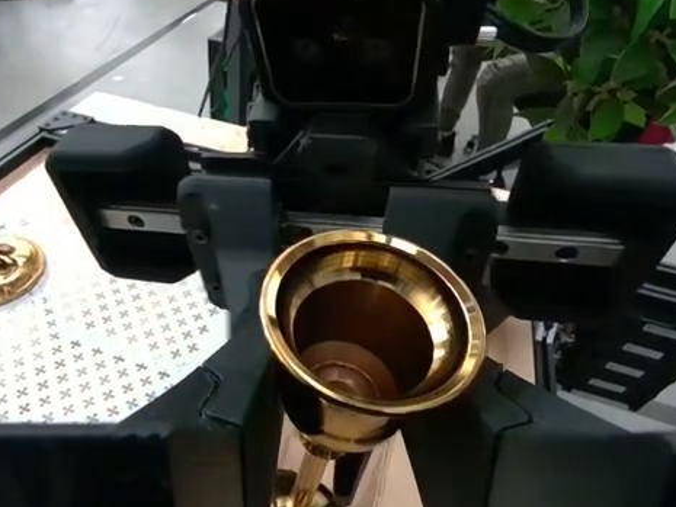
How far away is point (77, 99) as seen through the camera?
2.472 meters

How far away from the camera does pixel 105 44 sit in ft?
9.933

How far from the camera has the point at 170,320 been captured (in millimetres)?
339

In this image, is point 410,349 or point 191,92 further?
point 191,92

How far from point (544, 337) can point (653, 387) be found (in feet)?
0.769

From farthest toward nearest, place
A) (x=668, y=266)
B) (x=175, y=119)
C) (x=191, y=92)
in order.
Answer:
(x=191, y=92) → (x=175, y=119) → (x=668, y=266)

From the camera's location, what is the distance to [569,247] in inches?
5.84

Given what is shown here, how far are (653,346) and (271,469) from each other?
0.703 meters

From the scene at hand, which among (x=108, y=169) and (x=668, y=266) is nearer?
(x=108, y=169)

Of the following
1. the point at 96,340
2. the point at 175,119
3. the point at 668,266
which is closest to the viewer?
the point at 96,340

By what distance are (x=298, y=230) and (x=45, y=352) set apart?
249 mm

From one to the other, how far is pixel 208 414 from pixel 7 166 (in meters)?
0.745

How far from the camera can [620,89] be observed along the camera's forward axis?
0.308m

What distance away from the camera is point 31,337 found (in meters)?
0.306

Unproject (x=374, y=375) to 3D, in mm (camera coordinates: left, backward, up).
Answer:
(-7, -98, -25)

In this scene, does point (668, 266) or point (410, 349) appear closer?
point (410, 349)

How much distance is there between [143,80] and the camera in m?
2.719

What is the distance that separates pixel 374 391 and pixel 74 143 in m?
0.120

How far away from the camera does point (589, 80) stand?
0.314m

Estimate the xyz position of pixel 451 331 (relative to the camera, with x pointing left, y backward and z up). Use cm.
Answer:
(-2.0, -8.5, -1.4)

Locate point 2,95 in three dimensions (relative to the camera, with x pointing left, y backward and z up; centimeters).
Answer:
(184.9, -241.0, 87.5)

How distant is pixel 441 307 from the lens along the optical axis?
89 millimetres

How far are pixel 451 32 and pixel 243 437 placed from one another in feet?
0.385
